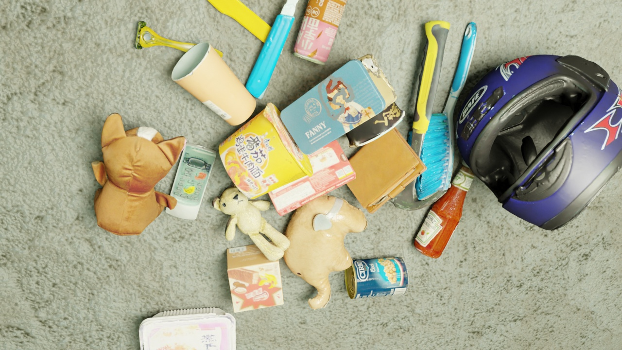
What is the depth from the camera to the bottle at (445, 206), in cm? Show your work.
Opposite edges: (469, 168), (422, 254)
Physical size across the view: about 19.0 cm
Size in the image = sqrt((469 - 422)^2 + (254 - 168)^2) = 98 px
Focal length: about 450 px
Depth = focal length * physical size / size in the image = 450 * 19.0 / 98 = 87.2 cm
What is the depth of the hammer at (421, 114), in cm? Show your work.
Opposite edges: (448, 22), (413, 210)
Physical size across the view: about 32.7 cm
Size in the image = sqrt((448 - 413)^2 + (210 - 22)^2) = 191 px
Depth = focal length * physical size / size in the image = 450 * 32.7 / 191 = 77.0 cm
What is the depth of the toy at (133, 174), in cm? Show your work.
Opposite edges: (116, 112), (116, 234)
Physical size across the view: about 19.5 cm
Size in the image = 234 - 112 = 122 px
Depth = focal length * physical size / size in the image = 450 * 19.5 / 122 = 71.9 cm
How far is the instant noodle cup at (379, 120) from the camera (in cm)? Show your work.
Opposite edges: (370, 54), (353, 147)
Physical size across the view: about 15.8 cm
Size in the image = sqrt((370 - 353)^2 + (147 - 54)^2) = 95 px
Depth = focal length * physical size / size in the image = 450 * 15.8 / 95 = 74.8 cm
